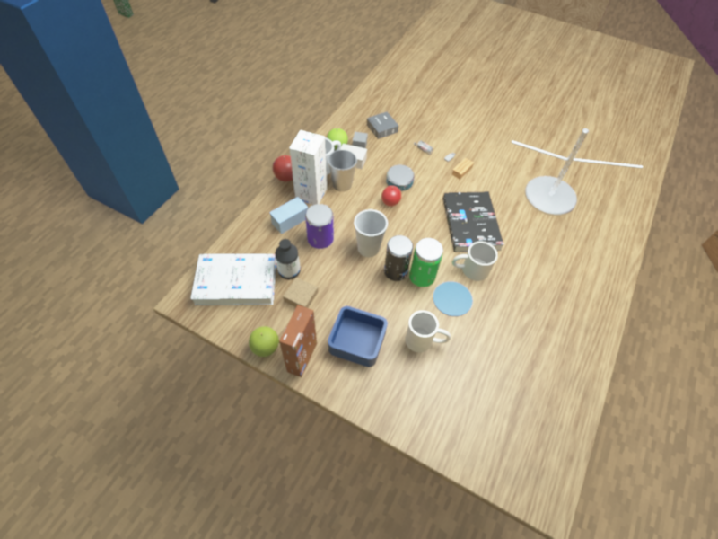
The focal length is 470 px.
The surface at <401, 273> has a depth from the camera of 1.22 meters.
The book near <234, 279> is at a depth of 1.20 meters.
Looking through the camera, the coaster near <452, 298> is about 1.22 meters away.
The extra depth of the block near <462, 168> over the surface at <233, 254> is 0.22 meters.
